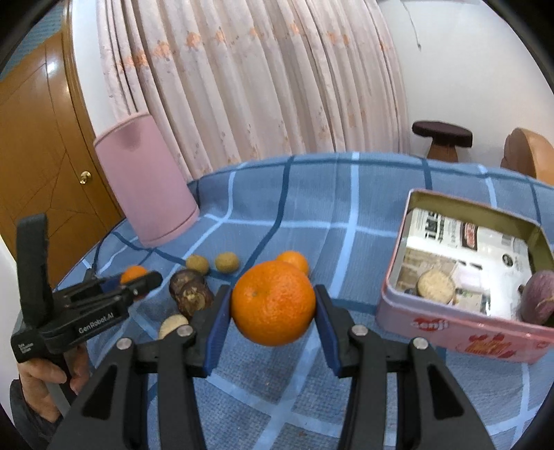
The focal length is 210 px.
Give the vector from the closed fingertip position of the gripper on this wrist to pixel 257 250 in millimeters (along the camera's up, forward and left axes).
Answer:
(20, 132, 17)

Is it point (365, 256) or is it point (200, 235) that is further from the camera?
point (200, 235)

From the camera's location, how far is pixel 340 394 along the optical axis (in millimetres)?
109

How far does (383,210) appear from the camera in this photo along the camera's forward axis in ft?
0.785

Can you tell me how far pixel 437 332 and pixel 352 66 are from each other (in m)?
1.806

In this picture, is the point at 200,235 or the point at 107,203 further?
the point at 107,203

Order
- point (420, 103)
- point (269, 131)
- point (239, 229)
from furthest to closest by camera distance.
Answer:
1. point (420, 103)
2. point (269, 131)
3. point (239, 229)

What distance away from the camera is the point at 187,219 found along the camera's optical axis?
36.4 centimetres

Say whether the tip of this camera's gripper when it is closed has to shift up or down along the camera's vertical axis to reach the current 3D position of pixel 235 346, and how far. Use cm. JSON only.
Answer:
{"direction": "down", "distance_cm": 5.7}

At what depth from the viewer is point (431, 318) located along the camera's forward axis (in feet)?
0.331

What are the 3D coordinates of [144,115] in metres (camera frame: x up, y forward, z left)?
(0.201, 0.263, 0.209)

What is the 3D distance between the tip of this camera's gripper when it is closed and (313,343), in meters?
0.059

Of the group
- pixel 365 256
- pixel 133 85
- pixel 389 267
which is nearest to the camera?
pixel 389 267

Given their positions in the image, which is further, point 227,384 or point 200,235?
point 200,235

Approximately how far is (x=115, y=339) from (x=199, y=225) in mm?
228

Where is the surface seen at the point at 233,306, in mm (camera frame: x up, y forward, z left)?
(-36, 104, 19)

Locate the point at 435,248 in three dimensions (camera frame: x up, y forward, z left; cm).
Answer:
(-1.2, 17.7, -17.7)

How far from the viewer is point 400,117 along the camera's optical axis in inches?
64.32

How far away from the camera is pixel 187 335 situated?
7.4cm

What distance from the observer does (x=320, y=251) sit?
0.229 metres

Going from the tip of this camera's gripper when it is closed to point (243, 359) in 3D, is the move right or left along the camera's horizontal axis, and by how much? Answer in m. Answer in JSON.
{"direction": "left", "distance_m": 0.023}

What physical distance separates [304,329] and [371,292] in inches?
4.00

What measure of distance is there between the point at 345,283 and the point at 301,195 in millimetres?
153

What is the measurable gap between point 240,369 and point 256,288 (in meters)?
0.090

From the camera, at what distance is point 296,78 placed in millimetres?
1007

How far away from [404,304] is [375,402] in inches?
3.60

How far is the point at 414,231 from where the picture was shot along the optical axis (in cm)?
20.1
